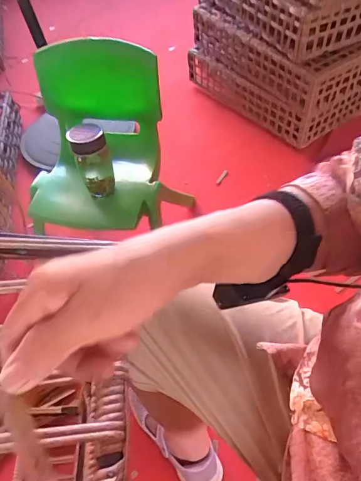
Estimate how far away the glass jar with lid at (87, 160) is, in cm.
89.5
